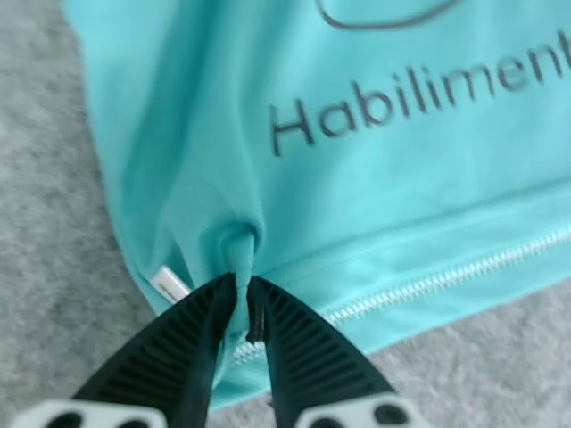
The surface at (267,194) is at a depth of 14 cm.
The surface at (319,146) is at a depth of 14 cm.
The surface at (124,54) is at a depth of 14 cm.
The surface at (154,271) is at a depth of 14 cm.
